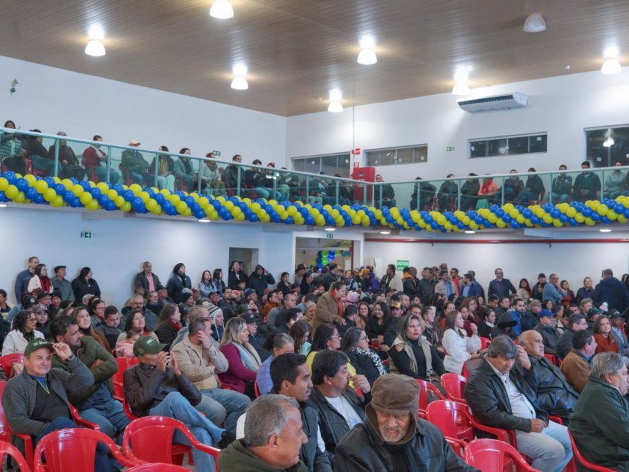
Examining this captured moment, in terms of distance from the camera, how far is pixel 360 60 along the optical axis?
615 inches

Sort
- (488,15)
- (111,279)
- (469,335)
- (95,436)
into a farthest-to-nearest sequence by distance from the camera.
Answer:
(111,279) > (488,15) > (469,335) > (95,436)

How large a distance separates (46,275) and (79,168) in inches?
118

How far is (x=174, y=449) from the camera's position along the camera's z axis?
5.38 metres

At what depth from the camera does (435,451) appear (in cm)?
351

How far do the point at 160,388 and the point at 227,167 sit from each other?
10.2 metres

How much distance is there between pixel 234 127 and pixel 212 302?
11477mm

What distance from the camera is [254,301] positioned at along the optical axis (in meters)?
12.7

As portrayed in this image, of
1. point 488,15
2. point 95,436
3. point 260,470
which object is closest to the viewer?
point 260,470

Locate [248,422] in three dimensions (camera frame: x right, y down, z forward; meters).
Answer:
(-0.28, 0.80, 3.10)

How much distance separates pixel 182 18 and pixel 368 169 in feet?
25.4

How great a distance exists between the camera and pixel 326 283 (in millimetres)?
16482

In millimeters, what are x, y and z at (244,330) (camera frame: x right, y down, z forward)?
(-697, 943, 7200)

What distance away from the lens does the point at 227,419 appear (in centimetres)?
629

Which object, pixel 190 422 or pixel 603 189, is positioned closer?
pixel 190 422

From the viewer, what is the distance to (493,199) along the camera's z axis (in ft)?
55.3

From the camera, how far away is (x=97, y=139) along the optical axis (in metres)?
15.3

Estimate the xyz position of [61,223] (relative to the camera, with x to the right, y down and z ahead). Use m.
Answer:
(-5.51, -0.26, 15.81)

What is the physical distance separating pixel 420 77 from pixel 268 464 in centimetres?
1691

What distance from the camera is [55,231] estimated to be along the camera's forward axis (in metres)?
15.7

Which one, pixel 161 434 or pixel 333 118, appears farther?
pixel 333 118

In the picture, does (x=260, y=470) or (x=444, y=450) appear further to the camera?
(x=444, y=450)

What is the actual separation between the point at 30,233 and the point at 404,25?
8957 mm
